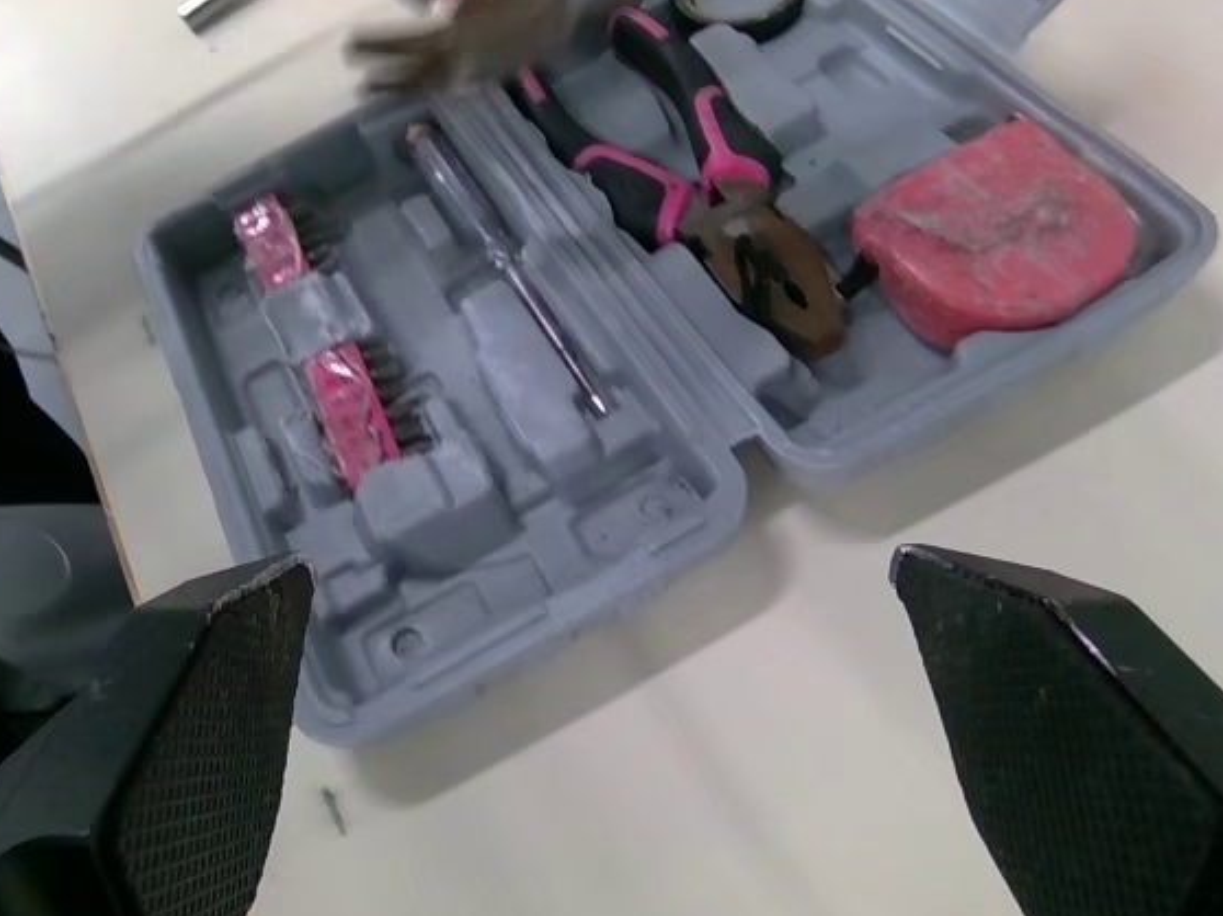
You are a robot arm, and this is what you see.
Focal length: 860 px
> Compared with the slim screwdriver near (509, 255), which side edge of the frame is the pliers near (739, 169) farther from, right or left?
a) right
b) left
b)
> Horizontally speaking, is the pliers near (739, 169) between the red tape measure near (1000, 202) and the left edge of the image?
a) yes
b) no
a)
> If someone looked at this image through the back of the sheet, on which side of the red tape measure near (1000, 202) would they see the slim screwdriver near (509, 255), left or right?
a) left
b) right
b)
